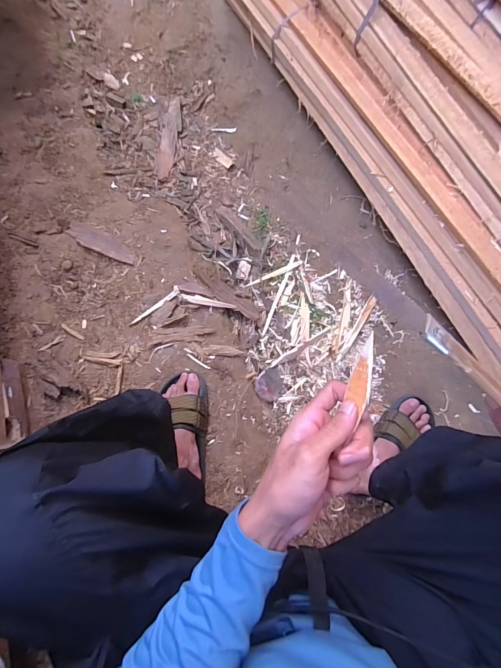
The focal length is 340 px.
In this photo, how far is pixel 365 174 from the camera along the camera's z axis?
0.744 metres

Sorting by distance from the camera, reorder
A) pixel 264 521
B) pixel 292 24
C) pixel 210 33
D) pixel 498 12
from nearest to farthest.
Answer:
pixel 264 521 < pixel 498 12 < pixel 292 24 < pixel 210 33

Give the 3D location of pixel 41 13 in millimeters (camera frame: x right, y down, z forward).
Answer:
(-605, -927, 994)

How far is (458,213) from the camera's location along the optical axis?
2.069 ft

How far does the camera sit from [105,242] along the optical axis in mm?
853

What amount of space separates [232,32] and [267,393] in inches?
39.66

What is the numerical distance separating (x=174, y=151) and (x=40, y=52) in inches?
19.19

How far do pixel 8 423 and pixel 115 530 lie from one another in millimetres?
266

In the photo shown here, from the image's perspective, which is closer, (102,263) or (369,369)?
(369,369)

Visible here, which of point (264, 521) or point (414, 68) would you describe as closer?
point (264, 521)

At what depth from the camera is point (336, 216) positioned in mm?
869

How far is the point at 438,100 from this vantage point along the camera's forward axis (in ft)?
2.074

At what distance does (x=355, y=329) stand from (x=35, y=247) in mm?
802

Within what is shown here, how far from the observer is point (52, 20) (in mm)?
1011

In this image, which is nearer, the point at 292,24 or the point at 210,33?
the point at 292,24

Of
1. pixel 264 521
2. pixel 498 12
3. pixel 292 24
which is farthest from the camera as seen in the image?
pixel 292 24

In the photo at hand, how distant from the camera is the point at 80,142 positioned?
0.969m

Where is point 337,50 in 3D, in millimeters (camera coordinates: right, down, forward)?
(191, -622, 752)

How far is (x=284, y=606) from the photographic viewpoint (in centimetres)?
40.9

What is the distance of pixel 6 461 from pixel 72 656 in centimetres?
17.7

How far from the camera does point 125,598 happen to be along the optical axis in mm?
310

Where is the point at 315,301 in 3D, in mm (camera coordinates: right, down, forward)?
(166, -83, 882)

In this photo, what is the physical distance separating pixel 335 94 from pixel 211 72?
478 millimetres
